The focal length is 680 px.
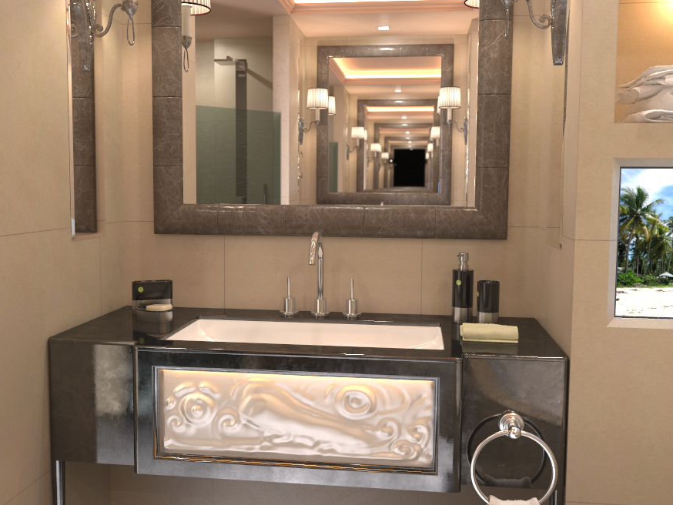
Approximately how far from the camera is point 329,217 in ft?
7.01

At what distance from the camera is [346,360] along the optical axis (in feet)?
5.43

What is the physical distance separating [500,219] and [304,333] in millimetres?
692

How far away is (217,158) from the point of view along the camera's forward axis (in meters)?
2.18

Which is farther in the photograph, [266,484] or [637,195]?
[266,484]

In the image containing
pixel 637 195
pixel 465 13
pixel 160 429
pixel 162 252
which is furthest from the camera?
pixel 162 252

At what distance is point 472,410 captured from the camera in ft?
5.51

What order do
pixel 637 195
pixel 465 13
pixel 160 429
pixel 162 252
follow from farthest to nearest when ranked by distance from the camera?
pixel 162 252
pixel 465 13
pixel 160 429
pixel 637 195

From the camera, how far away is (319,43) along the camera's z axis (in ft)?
6.92

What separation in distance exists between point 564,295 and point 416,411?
47 cm

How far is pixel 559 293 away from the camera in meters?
1.78

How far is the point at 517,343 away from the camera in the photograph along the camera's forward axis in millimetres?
1775

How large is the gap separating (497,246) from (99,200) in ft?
4.02

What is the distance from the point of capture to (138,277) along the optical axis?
227 centimetres

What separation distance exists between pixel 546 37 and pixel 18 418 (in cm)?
178

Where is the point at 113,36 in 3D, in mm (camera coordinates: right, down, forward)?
(-704, -682, 2141)

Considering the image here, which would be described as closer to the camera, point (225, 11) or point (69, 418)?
point (69, 418)

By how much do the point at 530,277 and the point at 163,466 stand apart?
1.20m

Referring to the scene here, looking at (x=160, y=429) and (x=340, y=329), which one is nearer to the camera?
(x=160, y=429)

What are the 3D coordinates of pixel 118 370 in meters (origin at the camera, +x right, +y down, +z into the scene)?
(-0.57, 0.31, 1.78)

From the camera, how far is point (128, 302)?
2287 mm

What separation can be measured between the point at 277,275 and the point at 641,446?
115 cm

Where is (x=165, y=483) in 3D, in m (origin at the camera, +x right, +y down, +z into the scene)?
(-0.54, 0.73, 2.18)
